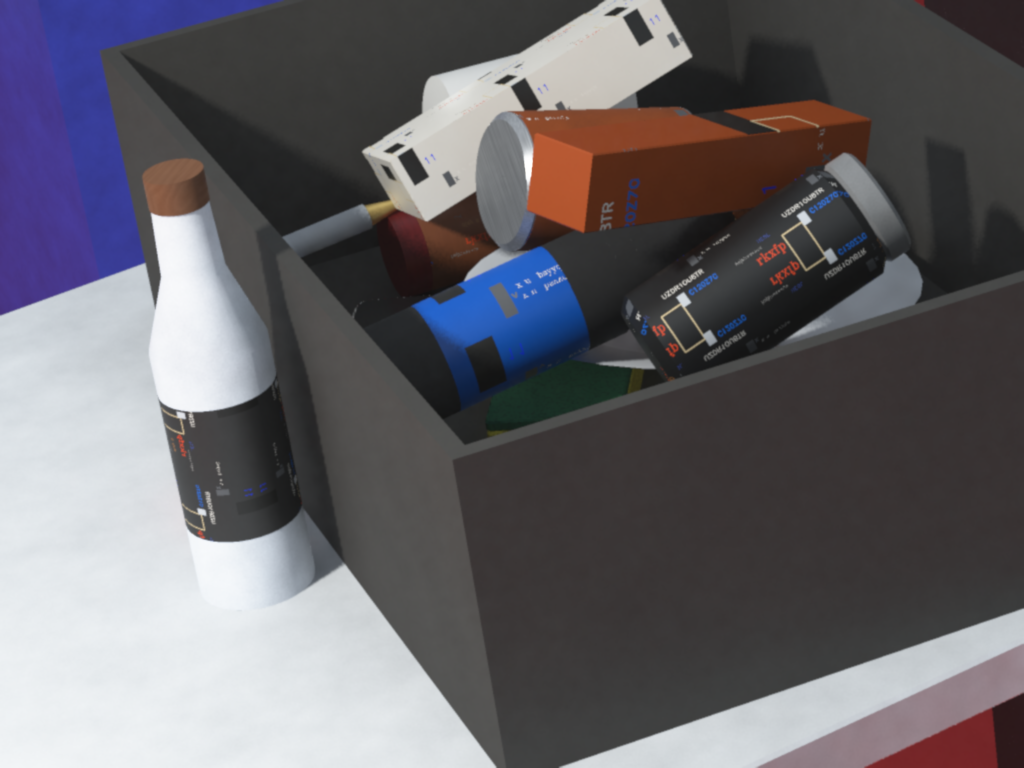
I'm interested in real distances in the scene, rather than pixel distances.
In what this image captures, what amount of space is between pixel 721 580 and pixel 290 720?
0.744ft

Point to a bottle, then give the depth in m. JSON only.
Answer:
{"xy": [222, 408], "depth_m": 1.672}

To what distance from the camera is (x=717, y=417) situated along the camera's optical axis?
151.4 centimetres

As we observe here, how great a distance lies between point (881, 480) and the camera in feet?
5.12

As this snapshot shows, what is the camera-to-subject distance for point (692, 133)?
1.71m

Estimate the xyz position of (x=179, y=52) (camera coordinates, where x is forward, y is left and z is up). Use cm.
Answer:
(199.3, 19.5, 19.4)

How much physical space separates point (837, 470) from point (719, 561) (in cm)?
6.8

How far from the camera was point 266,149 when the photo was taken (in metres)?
2.04

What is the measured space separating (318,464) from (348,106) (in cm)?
36.9

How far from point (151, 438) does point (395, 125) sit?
0.28 metres

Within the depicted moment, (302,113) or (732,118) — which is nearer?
(732,118)

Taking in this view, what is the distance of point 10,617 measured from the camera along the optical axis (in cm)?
175.3

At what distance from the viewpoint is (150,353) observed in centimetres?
168.2

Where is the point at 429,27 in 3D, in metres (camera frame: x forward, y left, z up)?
(2.045, 0.050, 0.214)

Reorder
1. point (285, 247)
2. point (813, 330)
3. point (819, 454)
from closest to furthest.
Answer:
point (819, 454), point (285, 247), point (813, 330)

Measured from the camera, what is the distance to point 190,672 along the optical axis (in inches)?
66.08

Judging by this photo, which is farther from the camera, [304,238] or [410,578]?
[304,238]

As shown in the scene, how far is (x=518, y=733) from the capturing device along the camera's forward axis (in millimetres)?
1541
